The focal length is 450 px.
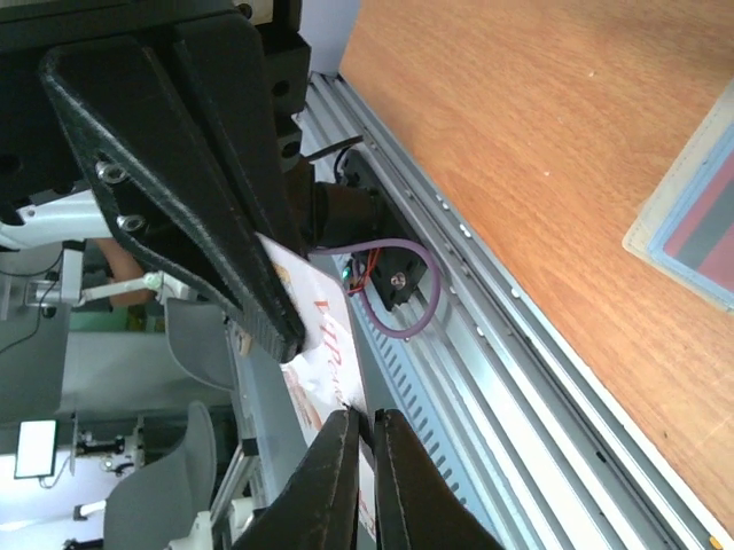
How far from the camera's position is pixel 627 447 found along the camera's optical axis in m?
0.234

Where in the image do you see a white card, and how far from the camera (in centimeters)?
[323,345], 9.6 centimeters

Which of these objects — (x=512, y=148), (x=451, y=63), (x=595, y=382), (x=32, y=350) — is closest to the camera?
(x=595, y=382)

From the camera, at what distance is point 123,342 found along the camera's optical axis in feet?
10.610

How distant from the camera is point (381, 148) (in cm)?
47.3

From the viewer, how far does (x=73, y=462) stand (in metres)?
3.169

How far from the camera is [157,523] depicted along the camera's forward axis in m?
1.321

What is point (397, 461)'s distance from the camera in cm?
6.9

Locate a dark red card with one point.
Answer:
(717, 258)

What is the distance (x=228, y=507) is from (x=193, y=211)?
874 millimetres

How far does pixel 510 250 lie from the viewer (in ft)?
1.011

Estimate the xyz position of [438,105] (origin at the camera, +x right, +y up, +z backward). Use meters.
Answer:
(0.065, 0.144, -0.390)

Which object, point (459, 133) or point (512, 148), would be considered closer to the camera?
point (512, 148)

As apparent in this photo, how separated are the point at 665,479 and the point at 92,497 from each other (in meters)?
4.180

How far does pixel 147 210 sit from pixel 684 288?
231 millimetres

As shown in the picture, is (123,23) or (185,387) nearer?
(123,23)

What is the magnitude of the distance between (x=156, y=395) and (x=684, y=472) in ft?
12.231

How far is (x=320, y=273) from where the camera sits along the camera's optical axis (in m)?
0.083

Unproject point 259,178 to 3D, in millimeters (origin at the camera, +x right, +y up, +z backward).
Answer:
(-23, 21, -102)
